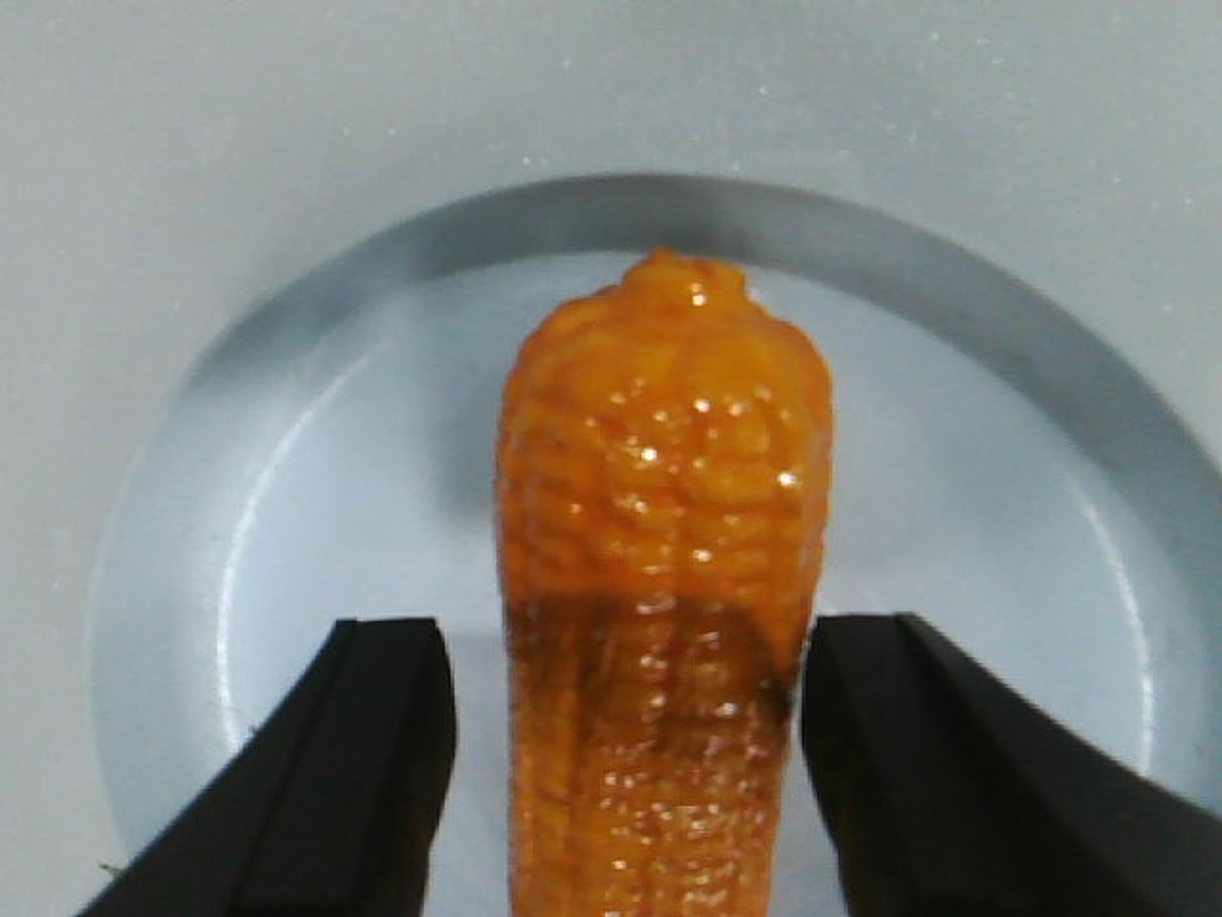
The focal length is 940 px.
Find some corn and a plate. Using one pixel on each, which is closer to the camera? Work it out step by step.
Corn: at (663, 447), depth ≈ 10.4 cm
Plate: at (1024, 497), depth ≈ 14.4 cm
Comparison: 10.4 < 14.4
Answer: corn
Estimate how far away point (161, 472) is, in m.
0.16
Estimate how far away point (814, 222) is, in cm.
13.9
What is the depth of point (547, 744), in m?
0.12
